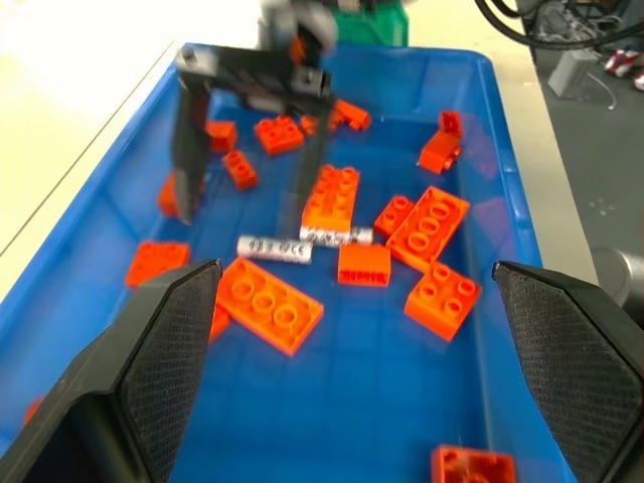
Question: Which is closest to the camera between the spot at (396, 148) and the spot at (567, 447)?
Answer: the spot at (567, 447)

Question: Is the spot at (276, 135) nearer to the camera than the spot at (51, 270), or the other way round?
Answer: the spot at (51, 270)

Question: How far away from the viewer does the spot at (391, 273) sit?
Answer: 9.0 inches

